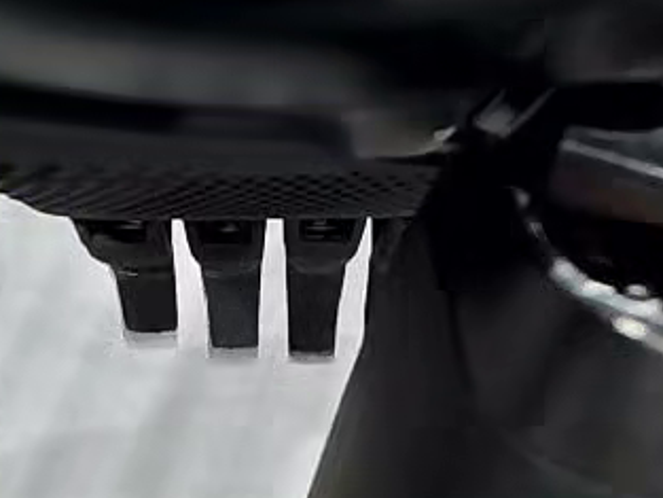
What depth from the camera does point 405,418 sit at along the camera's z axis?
0.260 ft

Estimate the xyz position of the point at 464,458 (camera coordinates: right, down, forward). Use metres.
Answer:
(0.015, 0.024, 0.072)

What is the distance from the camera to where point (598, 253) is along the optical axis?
0.071 meters

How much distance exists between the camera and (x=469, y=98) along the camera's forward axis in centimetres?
6.4

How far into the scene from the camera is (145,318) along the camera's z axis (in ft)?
0.577

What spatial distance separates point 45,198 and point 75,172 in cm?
1.3

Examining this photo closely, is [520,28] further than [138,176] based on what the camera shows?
No

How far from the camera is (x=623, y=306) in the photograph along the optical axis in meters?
0.062

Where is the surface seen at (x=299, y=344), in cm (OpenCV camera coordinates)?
(-0.9, 2.5, 16.9)

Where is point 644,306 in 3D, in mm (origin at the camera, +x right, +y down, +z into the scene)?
(30, 6, 63)

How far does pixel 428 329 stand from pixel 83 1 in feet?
0.163

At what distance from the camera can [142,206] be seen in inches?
3.77

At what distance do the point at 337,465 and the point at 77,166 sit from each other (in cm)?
5.5

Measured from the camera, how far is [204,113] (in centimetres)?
6.1

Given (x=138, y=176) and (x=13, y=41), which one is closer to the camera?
(x=13, y=41)

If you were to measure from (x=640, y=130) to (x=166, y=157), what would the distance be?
49 millimetres

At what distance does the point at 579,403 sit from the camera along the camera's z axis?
6.4 centimetres

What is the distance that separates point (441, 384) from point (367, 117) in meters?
0.032

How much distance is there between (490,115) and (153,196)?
0.159 feet

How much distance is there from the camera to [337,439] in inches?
3.77
